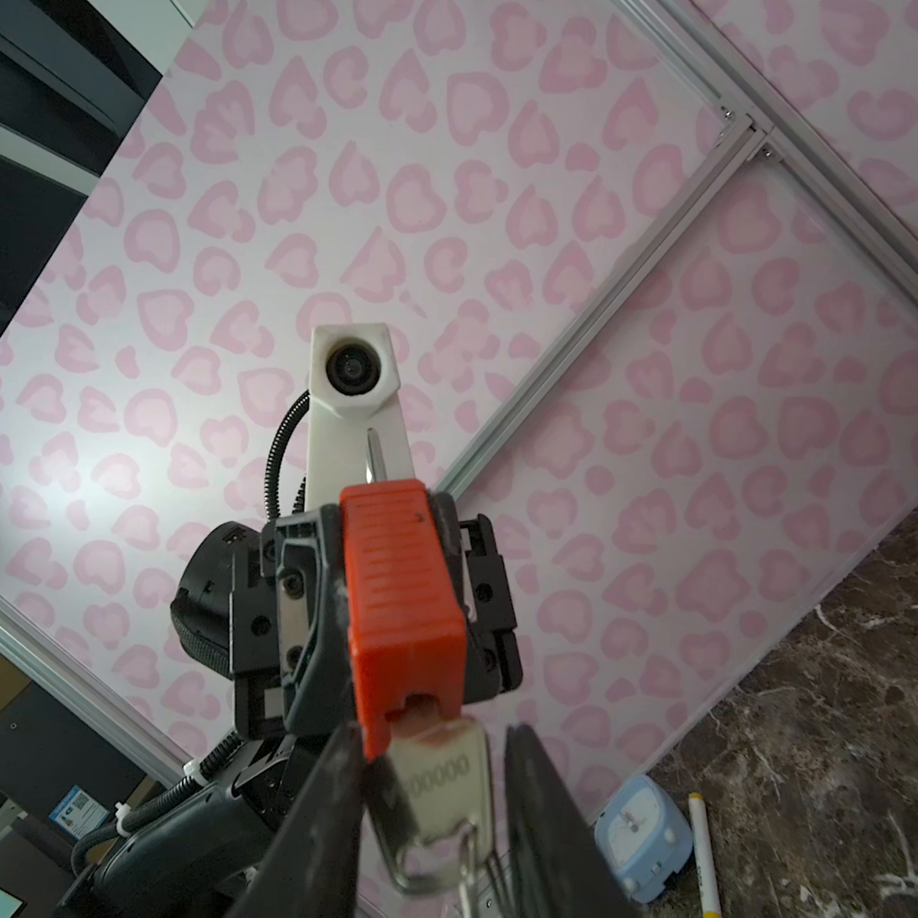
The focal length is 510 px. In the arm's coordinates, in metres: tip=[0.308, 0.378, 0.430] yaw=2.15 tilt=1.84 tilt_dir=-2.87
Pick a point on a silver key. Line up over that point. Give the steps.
Silver key: at (447, 794)
Spot straight below the gripper: (426, 755)
Gap right in the picture ≈ 0.002 m
Gap up in the picture ≈ -0.008 m
Picture right, in the arm's axes = (cos(yaw), sin(yaw)) = (cos(2.15), sin(2.15)) = (-0.547, 0.837)
Picture up, in the arm's axes = (-sin(yaw), cos(yaw)) = (-0.837, -0.547)
Move = gap right × picture right + gap up × picture up = 0.002 × (-0.547, 0.837) + (-0.008) × (-0.837, -0.547) = (0.006, 0.006) m
Target = tip + move = (0.308, 0.378) + (0.006, 0.006) = (0.314, 0.384) m
Length of the move = √(0.006² + 0.006²) = 0.008 m
Lined up to begin with (within 0.02 m)? 0.008 < 0.02, so yes
